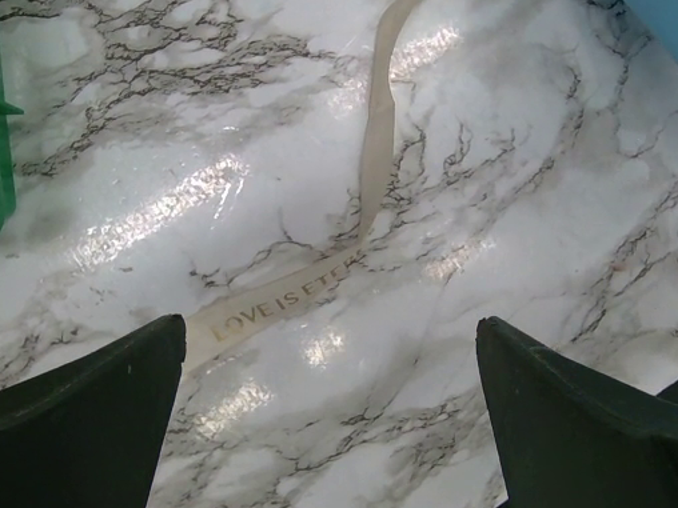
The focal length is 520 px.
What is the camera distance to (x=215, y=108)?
0.273 meters

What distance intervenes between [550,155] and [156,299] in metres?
0.239

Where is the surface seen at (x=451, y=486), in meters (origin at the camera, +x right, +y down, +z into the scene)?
(0.069, 0.142, 0.314)

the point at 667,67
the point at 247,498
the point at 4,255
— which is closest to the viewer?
the point at 4,255

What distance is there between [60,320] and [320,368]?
138mm

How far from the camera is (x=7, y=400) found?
8.7 cm

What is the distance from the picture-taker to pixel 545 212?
1.020 ft

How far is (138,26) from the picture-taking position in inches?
10.35

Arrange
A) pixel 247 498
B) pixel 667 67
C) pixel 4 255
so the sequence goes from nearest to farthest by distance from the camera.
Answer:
pixel 4 255 → pixel 247 498 → pixel 667 67

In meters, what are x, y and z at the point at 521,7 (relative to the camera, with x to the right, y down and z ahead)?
(0.105, -0.142, 0.298)

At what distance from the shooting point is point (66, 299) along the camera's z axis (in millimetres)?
266

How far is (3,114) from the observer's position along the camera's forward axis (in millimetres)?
242

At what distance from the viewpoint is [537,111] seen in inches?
12.00

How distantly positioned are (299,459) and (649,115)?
0.297 metres

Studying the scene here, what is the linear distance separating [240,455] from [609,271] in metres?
0.248

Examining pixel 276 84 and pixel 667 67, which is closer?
pixel 276 84

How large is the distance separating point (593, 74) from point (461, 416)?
8.69 inches

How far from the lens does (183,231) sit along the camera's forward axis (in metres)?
0.274

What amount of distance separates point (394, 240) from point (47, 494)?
9.08 inches

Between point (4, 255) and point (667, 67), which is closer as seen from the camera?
point (4, 255)

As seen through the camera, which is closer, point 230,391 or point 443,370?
point 230,391

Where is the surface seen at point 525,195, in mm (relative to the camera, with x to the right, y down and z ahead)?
(110, -35, 308)

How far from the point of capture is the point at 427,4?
28.9 cm
